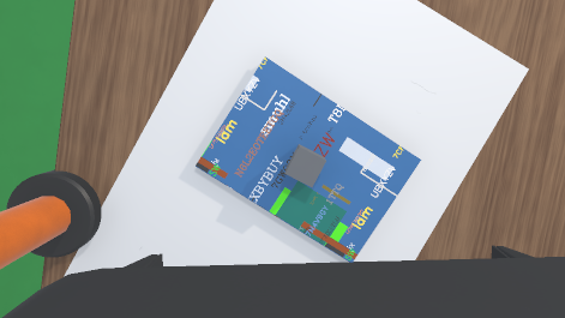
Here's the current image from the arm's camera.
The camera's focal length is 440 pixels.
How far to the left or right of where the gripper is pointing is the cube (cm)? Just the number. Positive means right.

-0.6

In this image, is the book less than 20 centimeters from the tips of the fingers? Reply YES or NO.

NO

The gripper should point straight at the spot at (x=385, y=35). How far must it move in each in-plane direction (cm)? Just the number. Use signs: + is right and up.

(+8.2, +11.8)

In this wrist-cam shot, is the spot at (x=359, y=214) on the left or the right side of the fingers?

right

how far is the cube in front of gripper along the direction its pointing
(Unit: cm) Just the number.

29.7

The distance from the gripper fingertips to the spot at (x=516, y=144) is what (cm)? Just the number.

41.8

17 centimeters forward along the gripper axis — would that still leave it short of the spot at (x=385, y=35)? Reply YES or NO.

YES

